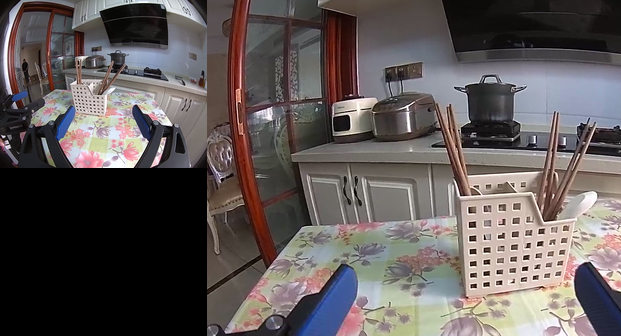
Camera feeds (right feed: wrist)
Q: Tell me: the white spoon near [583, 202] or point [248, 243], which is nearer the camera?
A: The white spoon near [583, 202]
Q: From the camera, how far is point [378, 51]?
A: 156.7 cm
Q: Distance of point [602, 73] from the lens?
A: 97.9 cm
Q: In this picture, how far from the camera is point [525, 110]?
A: 122.5 cm
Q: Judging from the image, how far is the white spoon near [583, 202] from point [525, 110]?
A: 106.7 cm
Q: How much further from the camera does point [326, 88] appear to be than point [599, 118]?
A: 57.8 cm
